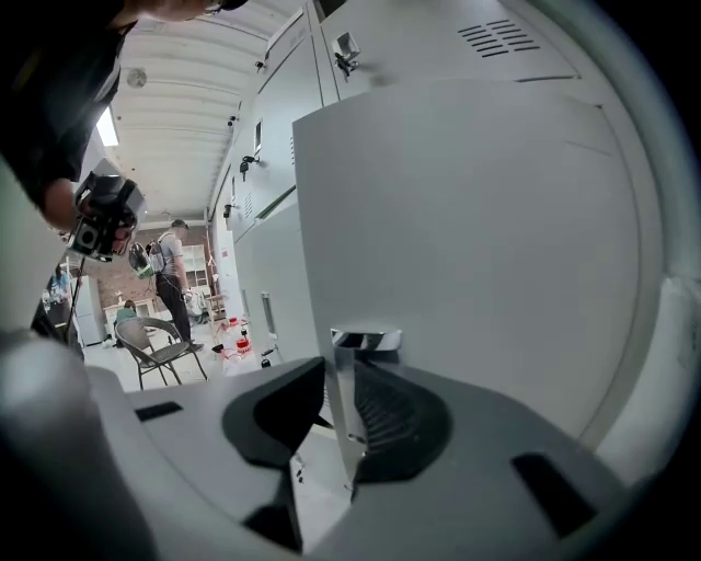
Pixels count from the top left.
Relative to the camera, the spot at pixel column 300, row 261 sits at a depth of 25 centimetres.
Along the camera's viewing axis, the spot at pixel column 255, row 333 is 52 centimetres out.
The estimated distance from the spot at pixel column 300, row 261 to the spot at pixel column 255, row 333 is 42 centimetres.
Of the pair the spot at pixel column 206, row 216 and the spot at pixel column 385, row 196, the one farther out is the spot at pixel column 206, row 216.
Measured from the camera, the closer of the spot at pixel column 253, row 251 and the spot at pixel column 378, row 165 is the spot at pixel column 378, row 165.
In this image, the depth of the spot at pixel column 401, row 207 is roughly 9 centimetres.
